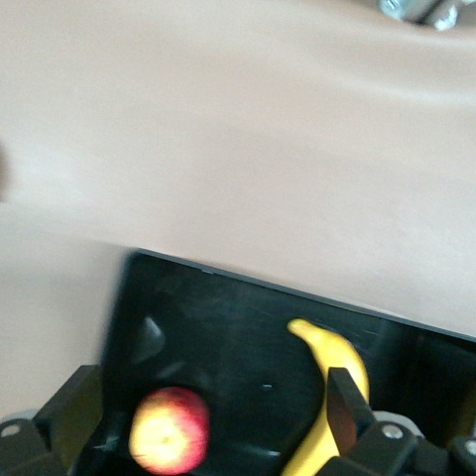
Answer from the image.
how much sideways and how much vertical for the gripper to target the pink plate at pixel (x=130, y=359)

no pink plate in view

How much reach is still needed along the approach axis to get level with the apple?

~6.7 in

